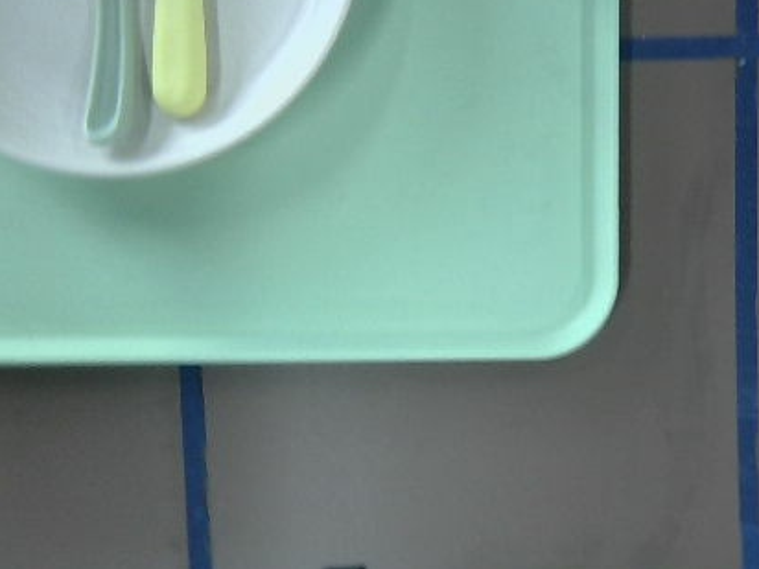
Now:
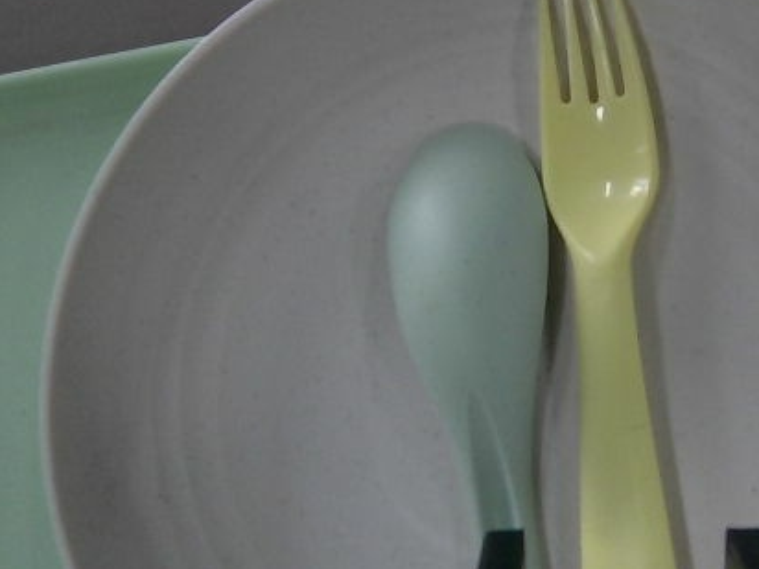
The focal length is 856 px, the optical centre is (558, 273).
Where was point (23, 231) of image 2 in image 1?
out of view
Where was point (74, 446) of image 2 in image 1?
out of view
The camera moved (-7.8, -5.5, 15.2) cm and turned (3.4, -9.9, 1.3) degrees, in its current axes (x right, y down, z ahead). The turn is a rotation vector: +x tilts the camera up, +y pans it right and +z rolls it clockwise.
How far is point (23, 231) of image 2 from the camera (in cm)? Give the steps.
Match in image 1: out of view, so can't triangulate
Depth ≈ 21.6 cm
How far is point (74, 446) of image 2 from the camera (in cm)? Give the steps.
Match in image 1: out of view, so can't triangulate
Depth ≈ 18.9 cm
